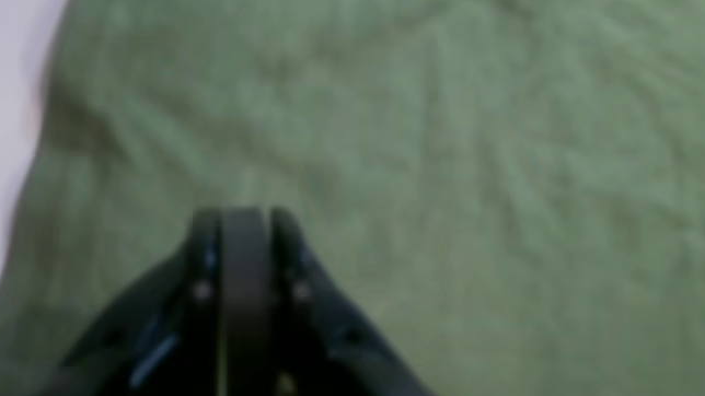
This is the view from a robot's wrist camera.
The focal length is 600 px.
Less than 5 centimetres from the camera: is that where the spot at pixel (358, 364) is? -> No
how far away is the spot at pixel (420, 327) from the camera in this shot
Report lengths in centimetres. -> ~21.7 centimetres
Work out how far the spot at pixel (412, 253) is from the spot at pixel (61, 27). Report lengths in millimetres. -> ~142 millimetres
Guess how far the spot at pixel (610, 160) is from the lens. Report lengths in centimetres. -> ~27.8 centimetres
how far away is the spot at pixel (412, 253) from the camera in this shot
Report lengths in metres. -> ~0.223 metres
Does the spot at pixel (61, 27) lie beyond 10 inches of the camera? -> No
